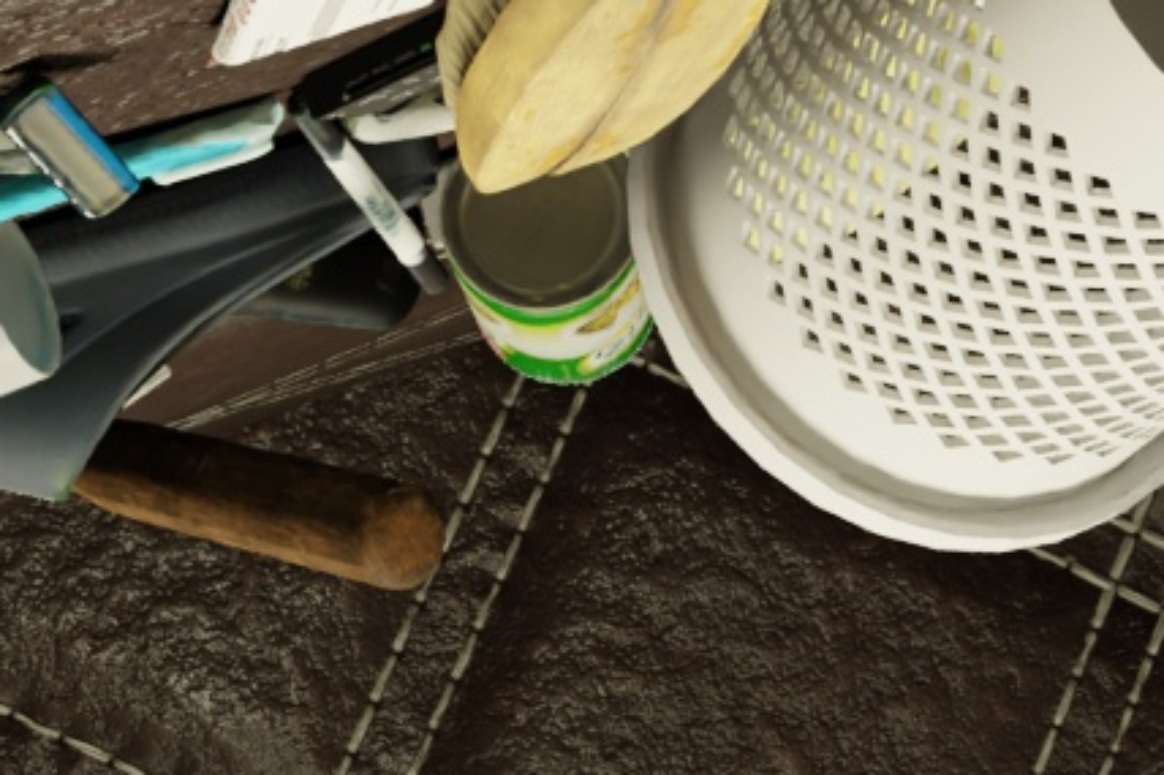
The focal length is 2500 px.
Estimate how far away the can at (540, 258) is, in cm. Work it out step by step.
Opposite edges: (577, 169), (577, 386)
Real size across the line of sight ~ 7.3 cm
Size in pixels = 386 - 169 = 217 px
Depth = focal length * real size / size in pixels = 2500 * 7.3 / 217 = 84.1 cm
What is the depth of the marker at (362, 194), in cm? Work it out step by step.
Opposite edges: (310, 116), (443, 290)
Real size across the line of sight ~ 6.7 cm
Size in pixels = sqrt((443 - 310)**2 + (290 - 116)**2) = 219 px
Depth = focal length * real size / size in pixels = 2500 * 6.7 / 219 = 76.5 cm
